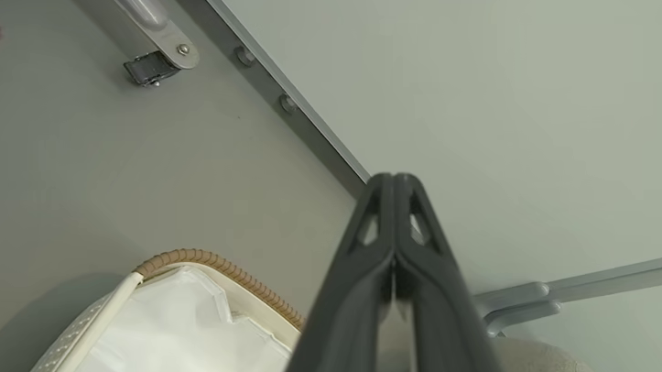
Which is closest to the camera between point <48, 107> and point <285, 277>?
point <48, 107>
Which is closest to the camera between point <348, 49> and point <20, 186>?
point <20, 186>
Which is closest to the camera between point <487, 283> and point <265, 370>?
point <265, 370>
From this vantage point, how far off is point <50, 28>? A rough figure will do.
52 centimetres
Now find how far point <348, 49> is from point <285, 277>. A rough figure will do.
34 centimetres
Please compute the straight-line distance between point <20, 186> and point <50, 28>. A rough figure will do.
19 centimetres
